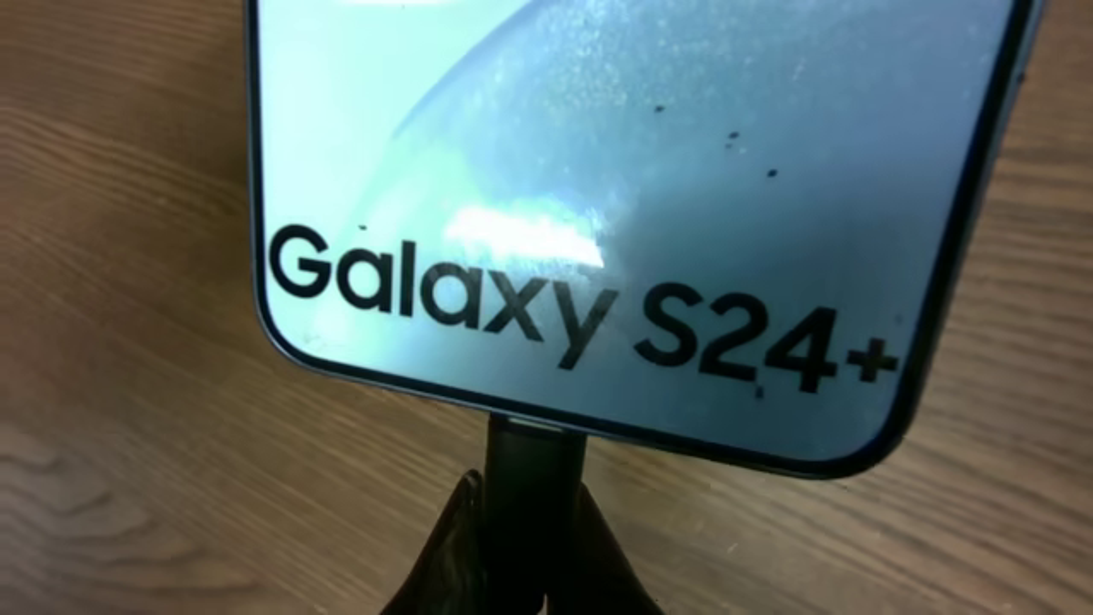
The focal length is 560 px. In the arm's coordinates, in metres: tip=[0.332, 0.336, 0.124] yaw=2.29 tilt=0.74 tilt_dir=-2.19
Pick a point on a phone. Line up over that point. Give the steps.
Phone: pixel (612, 204)
Where the gripper would land: (609, 487)
Gap right in the image ≈ 0.018 m
Gap up in the image ≈ 0.032 m
Image right, in the arm's axes = (cos(yaw), sin(yaw)) = (cos(2.29), sin(2.29)) = (-0.659, 0.752)
Image up, in the arm's axes = (-sin(yaw), cos(yaw)) = (-0.752, -0.659)
Move = gap right · image right + gap up · image up = 0.018 · (-0.659, 0.752) + 0.032 · (-0.752, -0.659) = (-0.036, -0.008) m
Target = tip + move = (0.332, 0.336) + (-0.036, -0.008) = (0.296, 0.328) m
Length of the move = √((-0.036)² + (-0.008)²) = 0.037 m
Already lined up (within 0.02 m)? 0.037 ≥ 0.02, so no
